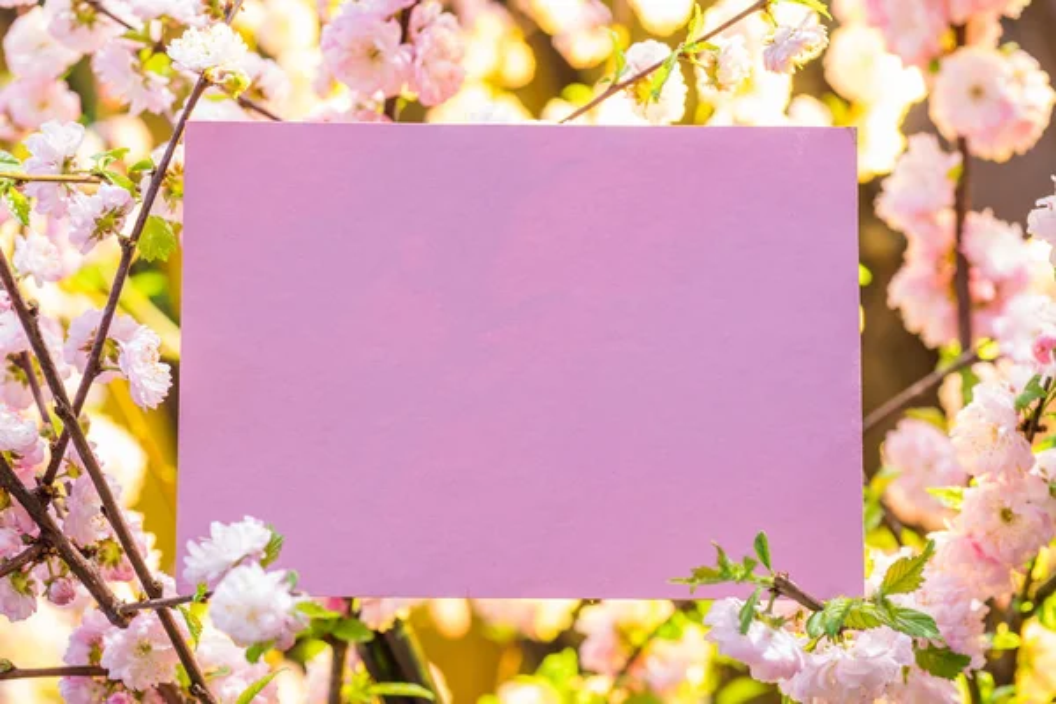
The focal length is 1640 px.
The camera sees the cluster of pink flowers at 937,242 at a depth of 82.0 cm.
From the viewpoint of this photo, the tree branch at 961,219 is 80.3 cm away.
Point 990,490 sits 62.2 cm from the camera.
Judging by eye, point 990,560 is 62.5 cm from the camera.
Between the tree branch at 961,219 and the cluster of pink flowers at 937,242, the distance is 2.1 cm.
